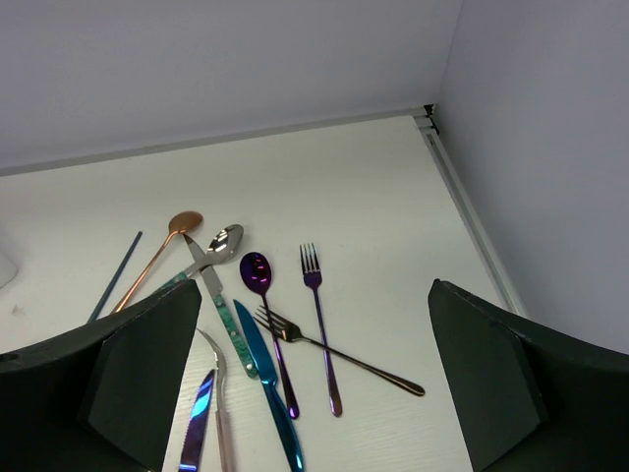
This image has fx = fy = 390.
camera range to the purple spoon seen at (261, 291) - 49.5 centimeters.
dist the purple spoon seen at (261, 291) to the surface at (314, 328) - 8.2 centimeters.
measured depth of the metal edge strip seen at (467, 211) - 56.4 centimeters.
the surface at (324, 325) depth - 47.0 centimeters.
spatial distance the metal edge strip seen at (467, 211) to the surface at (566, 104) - 20.4 centimeters.
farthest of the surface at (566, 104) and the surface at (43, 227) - The surface at (43, 227).
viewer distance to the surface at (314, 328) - 46.9 centimeters.
